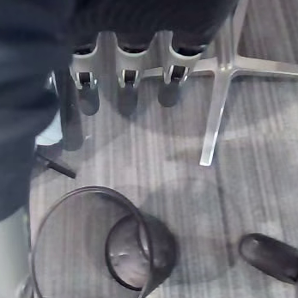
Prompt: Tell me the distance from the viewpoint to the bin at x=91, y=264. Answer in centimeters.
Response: 62.9 cm

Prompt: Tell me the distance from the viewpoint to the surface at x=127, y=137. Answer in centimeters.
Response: 78.4 cm

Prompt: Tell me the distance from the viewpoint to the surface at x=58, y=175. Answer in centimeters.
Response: 68.4 cm

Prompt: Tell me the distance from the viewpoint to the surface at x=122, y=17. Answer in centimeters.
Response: 7.0 cm

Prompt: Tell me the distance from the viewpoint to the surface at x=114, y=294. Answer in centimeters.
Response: 59.0 cm

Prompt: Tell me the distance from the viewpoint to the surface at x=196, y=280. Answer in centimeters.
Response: 59.2 cm

